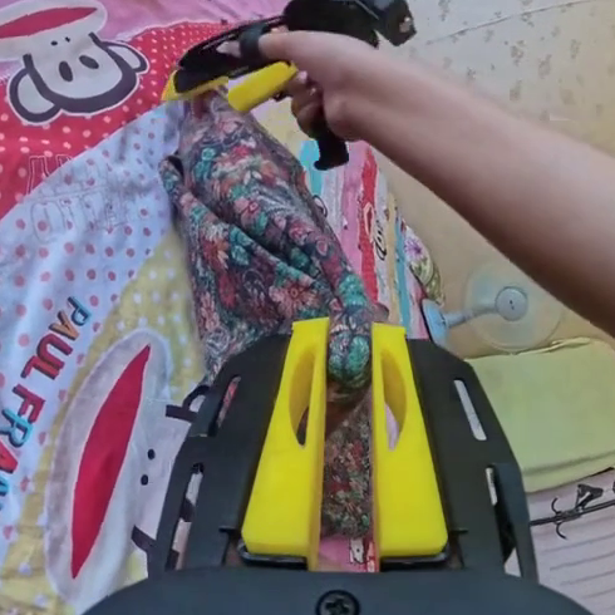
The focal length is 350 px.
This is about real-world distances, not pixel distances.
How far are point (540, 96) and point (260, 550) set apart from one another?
5.783ft

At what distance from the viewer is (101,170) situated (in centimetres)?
27.9

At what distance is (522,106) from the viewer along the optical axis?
120.9 centimetres

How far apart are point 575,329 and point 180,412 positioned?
107.23 inches

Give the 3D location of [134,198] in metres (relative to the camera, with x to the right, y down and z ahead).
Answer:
(-0.167, -0.104, 0.314)

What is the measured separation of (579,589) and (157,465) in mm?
2512

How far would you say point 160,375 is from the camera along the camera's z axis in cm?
28.8

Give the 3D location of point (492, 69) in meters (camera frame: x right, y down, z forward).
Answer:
(0.714, -0.991, 1.134)

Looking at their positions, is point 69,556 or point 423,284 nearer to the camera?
point 69,556

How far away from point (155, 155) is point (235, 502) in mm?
391

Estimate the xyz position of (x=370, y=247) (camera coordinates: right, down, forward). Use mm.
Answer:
(196, -188, 1089)

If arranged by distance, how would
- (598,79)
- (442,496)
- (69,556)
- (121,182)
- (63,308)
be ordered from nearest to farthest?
1. (442,496)
2. (69,556)
3. (63,308)
4. (121,182)
5. (598,79)

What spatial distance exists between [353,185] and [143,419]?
1047mm

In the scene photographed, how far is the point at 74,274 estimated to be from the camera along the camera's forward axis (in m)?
0.240

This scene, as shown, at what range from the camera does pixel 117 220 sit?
290 mm

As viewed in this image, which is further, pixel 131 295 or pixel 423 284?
pixel 423 284

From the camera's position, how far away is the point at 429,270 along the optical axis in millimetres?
1624

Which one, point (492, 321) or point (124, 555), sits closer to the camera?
point (124, 555)

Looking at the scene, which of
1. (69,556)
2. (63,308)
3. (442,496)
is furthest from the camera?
(63,308)

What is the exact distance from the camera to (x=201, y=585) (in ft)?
0.153

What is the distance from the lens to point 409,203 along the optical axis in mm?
1647

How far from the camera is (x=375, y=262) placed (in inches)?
42.49

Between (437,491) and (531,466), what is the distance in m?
2.254
